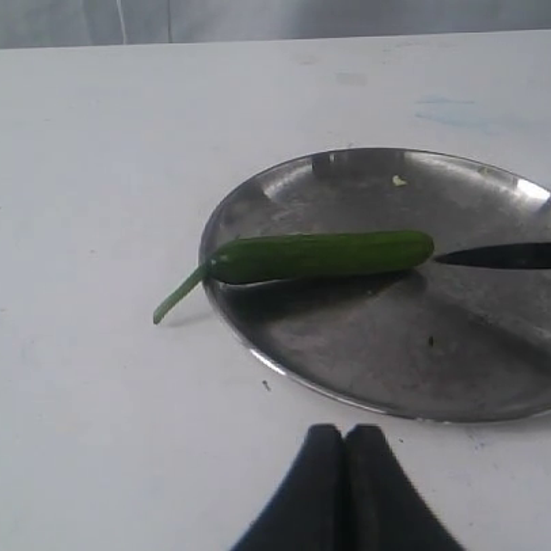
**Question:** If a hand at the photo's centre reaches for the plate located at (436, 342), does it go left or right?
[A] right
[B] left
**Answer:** A

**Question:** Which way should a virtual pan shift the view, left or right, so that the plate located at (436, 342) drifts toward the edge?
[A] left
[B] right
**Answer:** A

